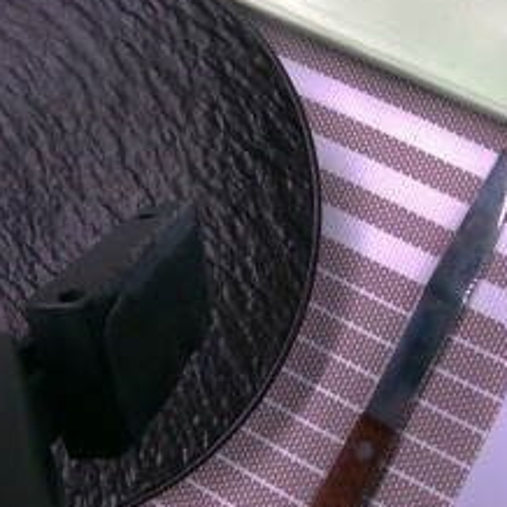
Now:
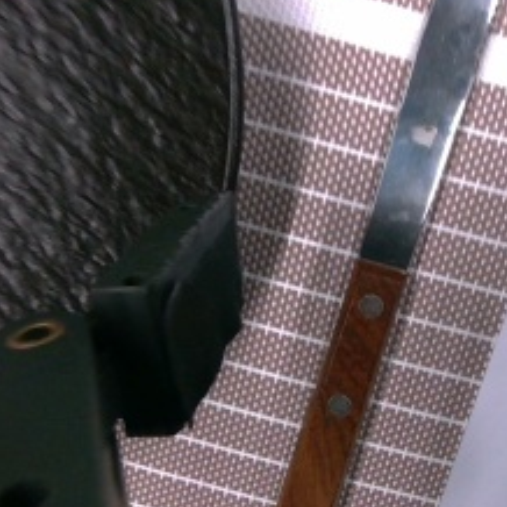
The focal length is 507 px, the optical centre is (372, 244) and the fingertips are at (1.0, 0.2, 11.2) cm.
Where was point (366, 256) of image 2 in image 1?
[368, 412]
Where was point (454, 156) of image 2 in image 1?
[443, 354]
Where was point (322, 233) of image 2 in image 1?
[340, 389]
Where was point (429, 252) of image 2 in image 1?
[413, 420]
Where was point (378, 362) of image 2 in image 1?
[359, 498]
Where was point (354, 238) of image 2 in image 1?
[362, 398]
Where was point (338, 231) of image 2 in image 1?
[352, 390]
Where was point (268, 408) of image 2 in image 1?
out of view
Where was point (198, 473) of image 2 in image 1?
out of view
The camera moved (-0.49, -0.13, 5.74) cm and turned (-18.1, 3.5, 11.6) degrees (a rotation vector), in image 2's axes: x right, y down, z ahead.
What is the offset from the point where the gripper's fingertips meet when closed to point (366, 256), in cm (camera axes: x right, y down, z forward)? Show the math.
Same point in image 1: (368, 412)
Lens distortion: small
With the camera's turn undone = (368, 412) rotated by (18.1, -3.5, -11.6) degrees = (354, 248)
Parallax in x = 354 - 366 = -12 px
Pixels from centre = 354 - 372 = -18 px
Depth = (focal length * move right - pixels from centre * move ahead) / parallax = (507 * (-0.49) - (-18) * 5.74) / (-12) = (-248.43 - (-103.32)) / (-12) = -145.11 / (-12) = 12.1 cm
Right of the camera = (x - centre x) * depth / focal length = (366 - 372) * 12.1 / 507 = -0.1 cm
Down from the camera = (y - centre y) * depth / focal length = (256 - 244) * 12.1 / 507 = 0.3 cm
From the fingertips = (right, down, depth) - fingertips = (-0.1, 0.3, 12.1) - (1.0, 0.2, 11.2) = (-1.1, 0.1, 0.9) cm
Between the fingers? maybe
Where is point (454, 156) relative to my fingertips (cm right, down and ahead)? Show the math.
Same point in image 1: (443, 354)
Lens distortion: small
With the camera's turn undone = (443, 354) rotated by (18.1, -3.5, -11.6) degrees = (415, 180)
Parallax in x = 415 - 454 = -39 px
Pixels from centre = 415 - 372 = 43 px
Depth = (focal length * move right - pixels from centre * move ahead) / parallax = (507 * (-0.49) - 43 * 5.74) / (-39) = (-248.43 - 246.82) / (-39) = -495.25 / (-39) = 12.7 cm
Right of the camera = (x - centre x) * depth / focal length = (454 - 372) * 12.7 / 507 = 2.1 cm
Down from the camera = (y - centre y) * depth / focal length = (156 - 244) * 12.7 / 507 = -2.2 cm
From the fingertips = (right, down, depth) - fingertips = (2.1, -2.2, 12.7) - (1.0, 0.2, 11.2) = (1.1, -2.4, 1.5) cm
Between the fingers? no
